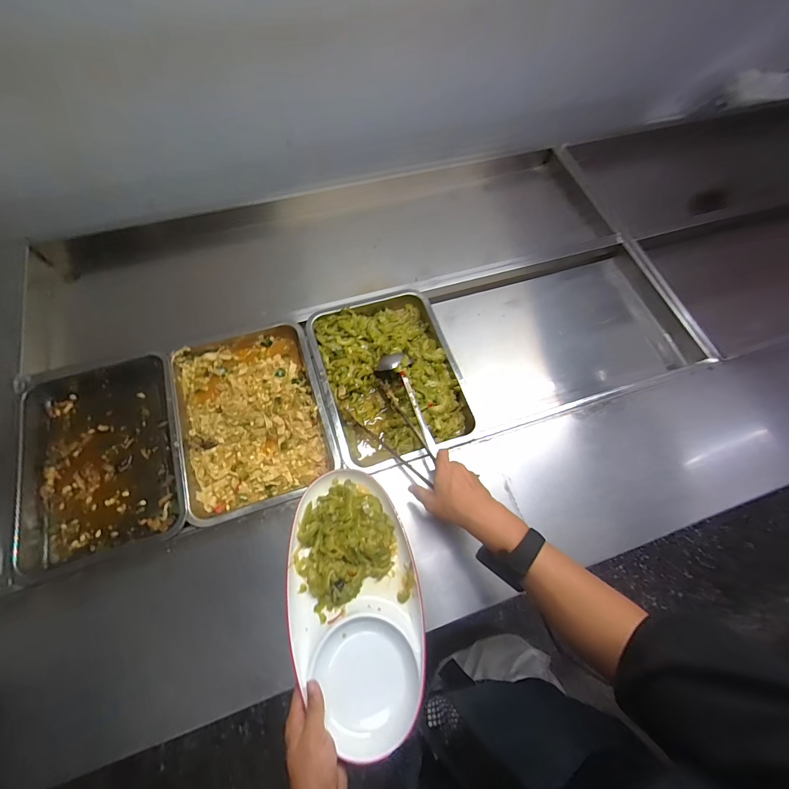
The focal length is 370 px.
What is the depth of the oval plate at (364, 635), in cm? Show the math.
Edge pixels: (338, 468), (367, 766)
Real span ≈ 41.8 cm
Span in the image = √((367 − 338)² + (766 − 468)²) = 299 px
Distance = focal length × real span / span in the image = 370 × 41.8 / 299 = 51.7 cm
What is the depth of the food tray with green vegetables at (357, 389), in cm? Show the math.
Edge pixels: (371, 299), (421, 456)
Real span ≈ 32.7 cm
Span in the image = √((421 − 371)² + (456 − 299)²) = 165 px
Distance = focal length × real span / span in the image = 370 × 32.7 / 165 = 73.3 cm
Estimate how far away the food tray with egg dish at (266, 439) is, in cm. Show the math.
Edge pixels: (220, 340), (269, 506)
Real span ≈ 32.2 cm
Span in the image = √((269 − 220)² + (506 − 340)²) = 173 px
Distance = focal length × real span / span in the image = 370 × 32.2 / 173 = 68.9 cm
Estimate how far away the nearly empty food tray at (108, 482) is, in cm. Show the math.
Edge pixels: (159, 356), (20, 581)
Real span ≈ 46.6 cm
Span in the image = √((159 − 20)² + (581 − 356)²) = 264 px
Distance = focal length × real span / span in the image = 370 × 46.6 / 264 = 65.3 cm
